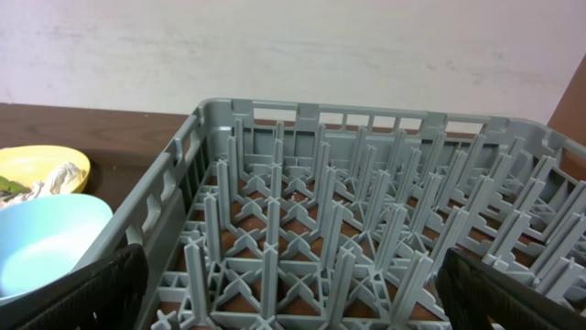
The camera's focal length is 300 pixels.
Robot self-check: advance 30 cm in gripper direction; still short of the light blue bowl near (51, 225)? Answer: Nope.
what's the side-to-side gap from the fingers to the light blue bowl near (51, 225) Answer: Left: 23.6 cm.
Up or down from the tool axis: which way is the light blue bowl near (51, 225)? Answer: Down.
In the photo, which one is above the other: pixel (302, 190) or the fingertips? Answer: Pixel (302, 190).
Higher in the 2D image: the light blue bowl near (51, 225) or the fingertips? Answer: The light blue bowl near (51, 225).
